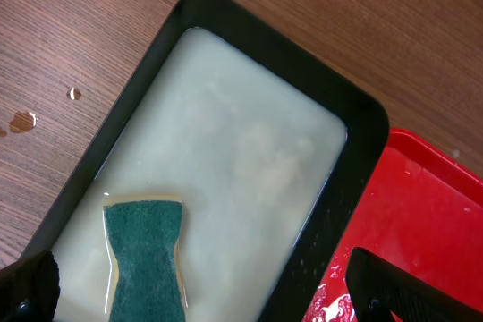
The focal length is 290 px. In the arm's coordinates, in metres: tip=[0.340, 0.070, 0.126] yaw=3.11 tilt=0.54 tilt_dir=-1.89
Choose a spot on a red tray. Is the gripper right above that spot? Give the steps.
Red tray: pixel (419, 223)
Where the gripper would land: (174, 220)
Gap right in the picture ≈ 0.232 m
Gap up in the picture ≈ -0.011 m
Picture right, in the arm's axes = (cos(yaw), sin(yaw)) = (cos(3.11), sin(3.11)) = (-1.000, 0.032)
Picture up, in the arm's axes = (-sin(yaw), cos(yaw)) = (-0.032, -1.000)
Move = gap right × picture right + gap up × picture up = 0.232 × (-1.000, 0.032) + (-0.011) × (-0.032, -1.000) = (-0.232, 0.018) m
Target = tip + move = (0.340, 0.070) + (-0.232, 0.018) = (0.108, 0.088) m
Distance to move = √((-0.232)² + 0.018²) = 0.233 m
Lined up (within 0.02 m)? 0.233 ≥ 0.02, so no
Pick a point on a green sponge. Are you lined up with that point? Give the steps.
Green sponge: pixel (143, 220)
Where the gripper would land: (174, 220)
Gap right in the picture ≈ -0.021 m
Gap up in the picture ≈ 0.000 m
Picture right, in the arm's axes = (cos(yaw), sin(yaw)) = (cos(3.11), sin(3.11)) = (-1.000, 0.032)
Picture up, in the arm's axes = (-sin(yaw), cos(yaw)) = (-0.032, -1.000)
Move = gap right × picture right + gap up × picture up = -0.021 × (-1.000, 0.032) + 0.000 × (-0.032, -1.000) = (0.021, -0.001) m
Target = tip + move = (0.340, 0.070) + (0.021, -0.001) = (0.361, 0.069) m
Distance to move = √(0.021² + (-0.001)²) = 0.021 m
Lined up (within 0.02 m)? 0.021 ≥ 0.02, so no
